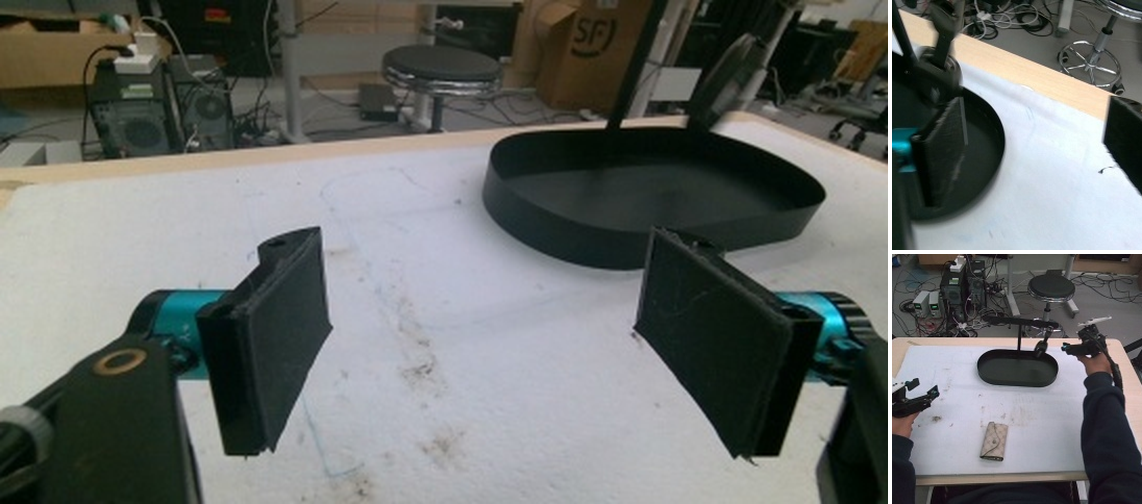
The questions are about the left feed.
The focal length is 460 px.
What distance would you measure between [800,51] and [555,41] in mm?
2139

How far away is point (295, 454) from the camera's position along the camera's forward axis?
17.3 cm

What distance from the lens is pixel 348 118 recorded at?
2135mm

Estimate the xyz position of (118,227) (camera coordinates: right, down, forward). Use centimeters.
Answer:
(-19.7, -1.5, 27.3)

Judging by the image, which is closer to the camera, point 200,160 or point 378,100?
point 200,160

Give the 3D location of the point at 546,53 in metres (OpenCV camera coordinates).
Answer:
(0.618, -1.210, 2.767)

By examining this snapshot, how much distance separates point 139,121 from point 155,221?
3.792 ft

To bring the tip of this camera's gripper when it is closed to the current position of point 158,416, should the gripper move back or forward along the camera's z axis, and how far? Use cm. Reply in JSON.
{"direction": "back", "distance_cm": 6.2}

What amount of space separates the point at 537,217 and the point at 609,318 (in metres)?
0.077

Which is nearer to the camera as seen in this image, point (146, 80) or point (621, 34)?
point (146, 80)

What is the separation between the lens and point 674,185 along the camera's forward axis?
16.15 inches

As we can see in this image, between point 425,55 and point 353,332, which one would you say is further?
point 425,55

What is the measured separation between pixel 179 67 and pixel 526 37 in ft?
6.603

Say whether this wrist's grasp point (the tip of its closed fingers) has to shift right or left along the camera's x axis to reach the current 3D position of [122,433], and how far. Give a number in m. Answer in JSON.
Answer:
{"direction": "left", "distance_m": 0.045}

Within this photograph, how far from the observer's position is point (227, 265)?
0.256 meters

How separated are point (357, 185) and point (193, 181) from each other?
11.6 centimetres

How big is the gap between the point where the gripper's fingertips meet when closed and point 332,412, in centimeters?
11.2

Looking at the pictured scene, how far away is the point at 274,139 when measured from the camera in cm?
181.5

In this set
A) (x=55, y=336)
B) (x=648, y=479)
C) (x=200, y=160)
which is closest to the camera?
(x=648, y=479)

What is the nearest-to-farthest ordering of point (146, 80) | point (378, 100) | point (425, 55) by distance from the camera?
point (425, 55) → point (146, 80) → point (378, 100)

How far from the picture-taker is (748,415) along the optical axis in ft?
0.239

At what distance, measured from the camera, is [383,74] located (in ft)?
3.770

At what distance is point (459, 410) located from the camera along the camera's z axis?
0.646 ft

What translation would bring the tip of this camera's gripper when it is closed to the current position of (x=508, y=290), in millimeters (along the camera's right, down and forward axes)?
(27, 15, 152)

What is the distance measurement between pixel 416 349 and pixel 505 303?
0.204ft

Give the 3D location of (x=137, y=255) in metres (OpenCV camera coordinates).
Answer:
(-0.174, 0.002, 0.255)

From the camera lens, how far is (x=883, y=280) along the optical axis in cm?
32.5
